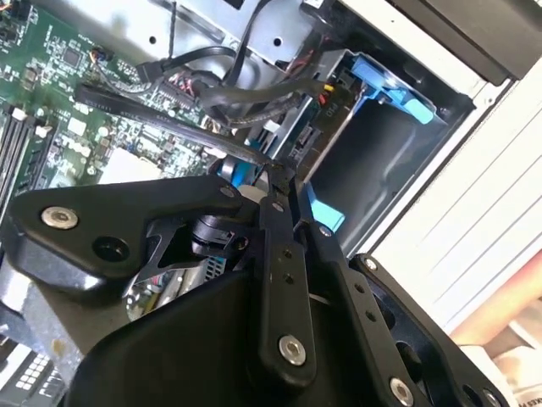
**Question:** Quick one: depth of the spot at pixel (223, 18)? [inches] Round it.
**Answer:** 8in

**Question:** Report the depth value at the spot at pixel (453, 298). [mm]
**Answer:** 425mm

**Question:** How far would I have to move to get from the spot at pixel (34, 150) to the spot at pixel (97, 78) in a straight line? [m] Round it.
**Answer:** 0.08m

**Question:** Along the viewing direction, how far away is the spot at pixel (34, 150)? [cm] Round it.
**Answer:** 29cm

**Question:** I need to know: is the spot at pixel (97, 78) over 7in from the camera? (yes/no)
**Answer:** yes

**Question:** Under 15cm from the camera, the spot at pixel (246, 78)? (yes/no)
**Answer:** no

